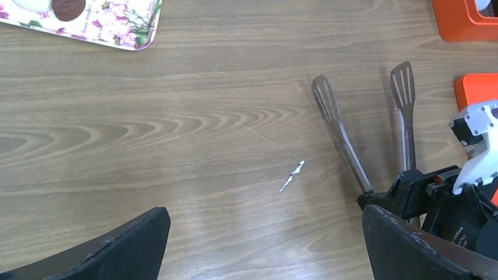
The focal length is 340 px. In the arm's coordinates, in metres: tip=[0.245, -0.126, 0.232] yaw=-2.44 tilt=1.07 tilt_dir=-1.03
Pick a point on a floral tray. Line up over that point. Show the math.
Floral tray: pixel (126, 16)
Going straight down, the gripper lands at: (208, 224)
Gap right in the image ~ -0.094 m
Gap up in the image ~ 0.219 m
Image right, in the arm's axes = (cos(yaw), sin(yaw)) = (cos(-2.44), sin(-2.44)) = (-0.764, -0.645)
Image up, in the arm's axes = (-sin(yaw), cos(yaw)) = (0.645, -0.764)
Move = gap right * image right + gap up * image up = -0.094 * (-0.764, -0.645) + 0.219 * (0.645, -0.764) = (0.213, -0.107) m
Goal = tip + move = (0.245, -0.126) + (0.213, -0.107) = (0.458, -0.233) m
Distance to move = sqrt(0.213**2 + (-0.107)**2) = 0.238 m
Lined up before the move (within 0.02 m)? 0.238 >= 0.02, so no
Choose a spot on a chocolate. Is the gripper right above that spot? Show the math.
Chocolate: pixel (69, 2)
Going straight down, the gripper lands at: (208, 224)
Gap right in the image ~ -0.149 m
Gap up in the image ~ 0.224 m
Image right, in the arm's axes = (cos(yaw), sin(yaw)) = (cos(-2.44), sin(-2.44)) = (-0.764, -0.645)
Image up, in the arm's axes = (-sin(yaw), cos(yaw)) = (0.645, -0.764)
Move = gap right * image right + gap up * image up = -0.149 * (-0.764, -0.645) + 0.224 * (0.645, -0.764) = (0.258, -0.075) m
Goal = tip + move = (0.245, -0.126) + (0.258, -0.075) = (0.503, -0.201) m
Distance to move = sqrt(0.258**2 + (-0.075)**2) = 0.269 m
Lined up (within 0.02 m)? 0.269 >= 0.02, so no
